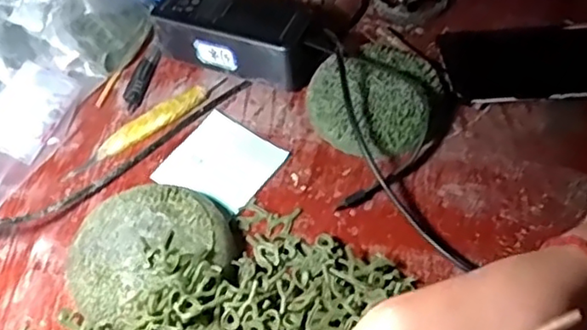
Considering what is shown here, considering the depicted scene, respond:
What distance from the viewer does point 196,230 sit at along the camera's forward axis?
406mm

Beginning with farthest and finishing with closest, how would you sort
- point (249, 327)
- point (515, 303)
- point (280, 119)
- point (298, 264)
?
point (280, 119) > point (298, 264) > point (249, 327) > point (515, 303)

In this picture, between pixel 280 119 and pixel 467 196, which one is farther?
pixel 280 119

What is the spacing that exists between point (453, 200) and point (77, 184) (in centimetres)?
28.1

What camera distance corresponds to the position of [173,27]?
1.695ft

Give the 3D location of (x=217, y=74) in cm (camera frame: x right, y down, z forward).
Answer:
(-6.5, -7.8, 53.7)

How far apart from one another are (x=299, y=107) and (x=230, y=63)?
6.8 centimetres

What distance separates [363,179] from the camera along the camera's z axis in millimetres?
467

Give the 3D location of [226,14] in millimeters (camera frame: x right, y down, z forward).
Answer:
(-54, -122, 505)

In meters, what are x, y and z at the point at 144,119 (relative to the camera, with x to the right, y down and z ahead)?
(-0.120, -0.036, 0.502)

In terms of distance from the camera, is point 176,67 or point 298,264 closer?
point 298,264

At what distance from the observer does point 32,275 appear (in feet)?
1.42

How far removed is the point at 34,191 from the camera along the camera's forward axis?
0.48m

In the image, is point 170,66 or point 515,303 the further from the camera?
point 170,66

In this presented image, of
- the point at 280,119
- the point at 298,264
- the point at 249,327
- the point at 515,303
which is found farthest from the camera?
the point at 280,119

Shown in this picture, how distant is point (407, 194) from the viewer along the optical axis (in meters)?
0.46

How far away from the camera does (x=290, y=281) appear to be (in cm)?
40.5

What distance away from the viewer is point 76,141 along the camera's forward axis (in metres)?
0.50

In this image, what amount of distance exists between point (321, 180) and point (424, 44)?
6.88 inches

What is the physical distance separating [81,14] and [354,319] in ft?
1.08

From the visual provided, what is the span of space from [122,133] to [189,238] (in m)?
0.14

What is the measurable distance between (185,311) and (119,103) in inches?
8.77

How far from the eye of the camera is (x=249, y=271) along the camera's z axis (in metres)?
0.40
